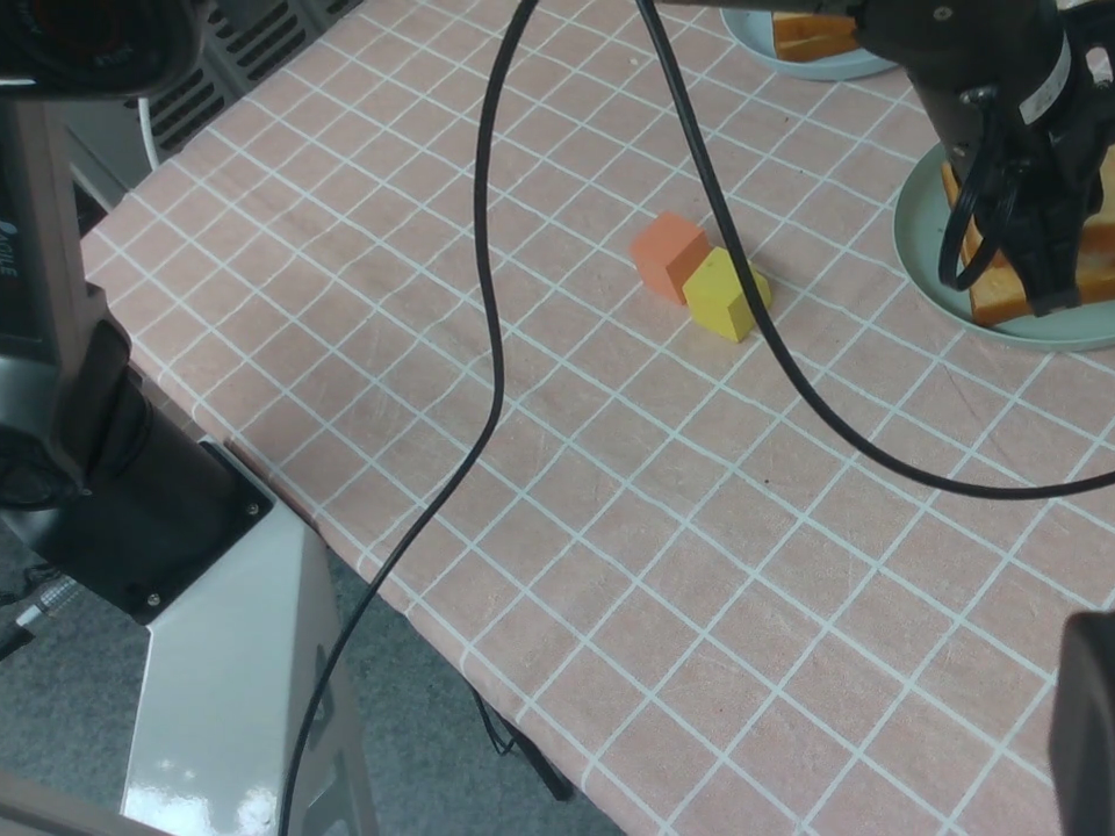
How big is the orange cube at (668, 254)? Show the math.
Real size ~ 4.1 cm
Endpoints: (635, 238), (695, 268)
Size in the image = sqrt((695 - 635)**2 + (268 - 238)**2) = 67 px
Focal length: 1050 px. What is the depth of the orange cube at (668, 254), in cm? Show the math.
Depth = focal length * real size / size in the image = 1050 * 4.1 / 67 = 64.3 cm
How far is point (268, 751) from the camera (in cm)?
54.8
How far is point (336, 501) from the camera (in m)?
0.635
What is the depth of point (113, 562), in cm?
56.9
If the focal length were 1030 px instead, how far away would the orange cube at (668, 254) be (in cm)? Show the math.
Depth = focal length * real size / size in the image = 1030 * 4.1 / 67 = 63.0 cm
